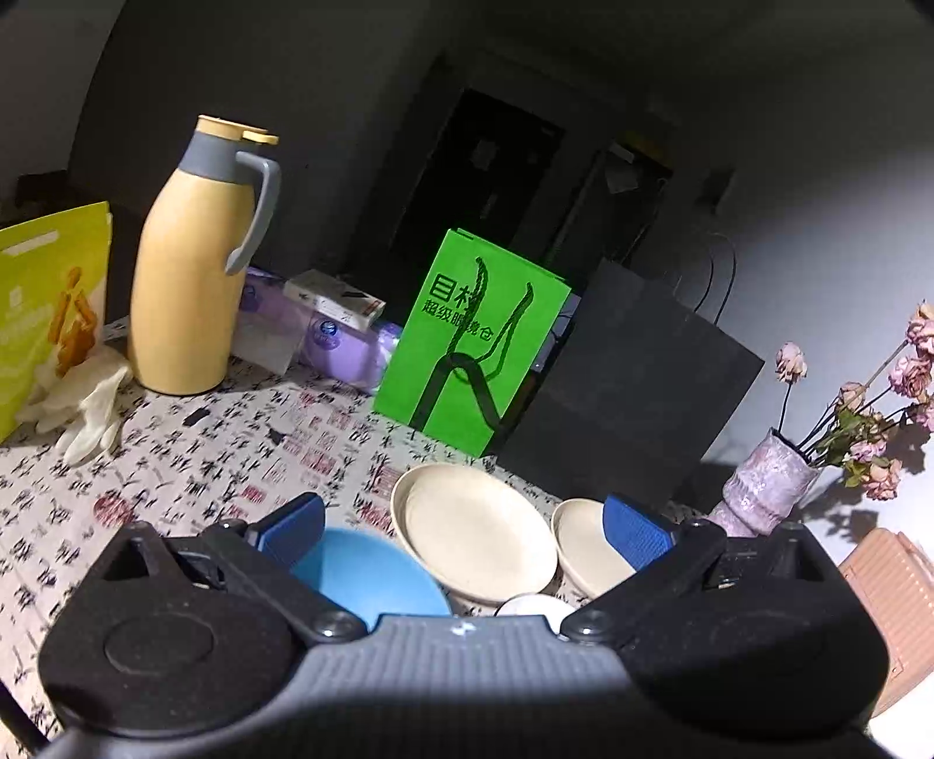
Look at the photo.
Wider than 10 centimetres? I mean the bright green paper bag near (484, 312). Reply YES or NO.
YES

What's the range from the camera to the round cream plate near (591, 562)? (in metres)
0.524 metres

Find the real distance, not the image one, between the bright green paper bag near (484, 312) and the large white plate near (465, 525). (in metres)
0.265 metres

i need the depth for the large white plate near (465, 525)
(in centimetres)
48.9 centimetres

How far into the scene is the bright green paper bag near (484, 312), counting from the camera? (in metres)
0.551 metres

